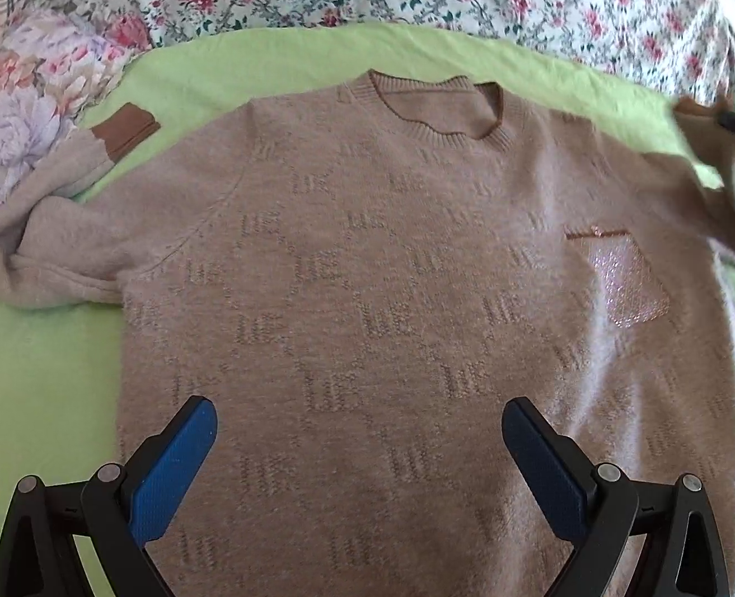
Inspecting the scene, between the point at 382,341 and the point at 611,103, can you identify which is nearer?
the point at 382,341

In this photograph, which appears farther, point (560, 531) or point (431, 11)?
point (431, 11)

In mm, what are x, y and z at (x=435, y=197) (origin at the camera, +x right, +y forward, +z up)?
(50, 242, 74)

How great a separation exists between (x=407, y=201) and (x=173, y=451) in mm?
211

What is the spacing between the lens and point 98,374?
0.517 ft

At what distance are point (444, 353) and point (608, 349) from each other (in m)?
0.12

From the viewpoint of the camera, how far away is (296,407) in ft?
0.51

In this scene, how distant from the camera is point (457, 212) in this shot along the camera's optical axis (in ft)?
0.78

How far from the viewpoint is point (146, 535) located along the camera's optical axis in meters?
0.05

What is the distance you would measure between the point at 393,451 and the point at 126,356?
0.15 meters

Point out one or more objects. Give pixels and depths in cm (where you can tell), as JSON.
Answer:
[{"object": "small shiny pocket", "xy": [626, 281], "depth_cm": 22.4}, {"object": "beige sweater", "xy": [394, 281], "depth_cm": 19.9}, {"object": "light green sheet", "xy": [13, 371]}, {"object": "floral pillow", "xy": [8, 142]}]

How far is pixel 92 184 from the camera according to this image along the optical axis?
0.810 feet

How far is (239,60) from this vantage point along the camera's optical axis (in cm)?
33.2

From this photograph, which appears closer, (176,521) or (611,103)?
(176,521)

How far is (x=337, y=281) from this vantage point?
19.7 centimetres

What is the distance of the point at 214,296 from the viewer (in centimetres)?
18.3

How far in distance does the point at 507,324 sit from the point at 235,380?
15.0 cm

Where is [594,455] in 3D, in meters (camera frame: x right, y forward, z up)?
(0.123, 0.142, -0.085)
